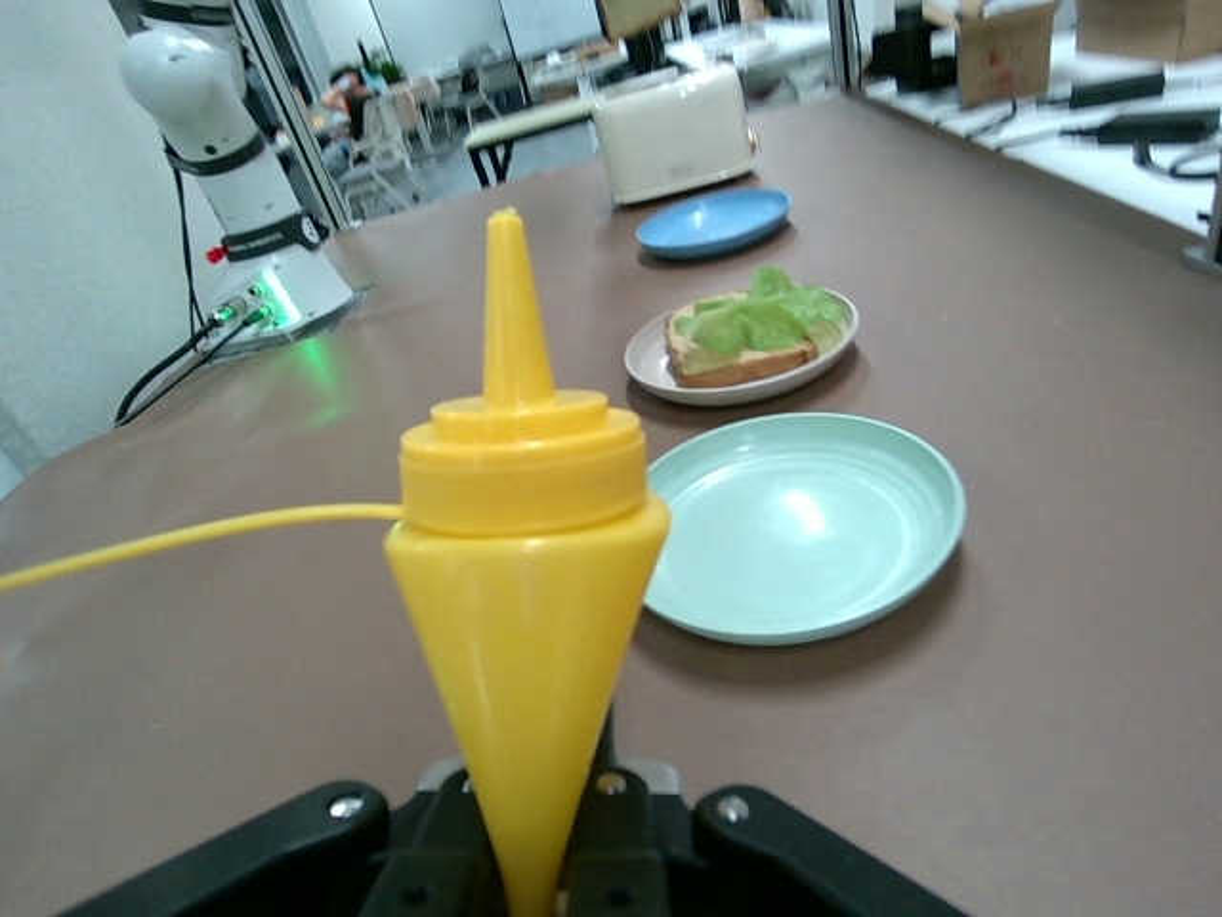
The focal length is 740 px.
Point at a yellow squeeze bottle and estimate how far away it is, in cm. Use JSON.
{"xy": [524, 545], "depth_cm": 9.7}
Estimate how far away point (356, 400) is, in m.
0.790
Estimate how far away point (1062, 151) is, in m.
0.911
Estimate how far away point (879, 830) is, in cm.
28.4
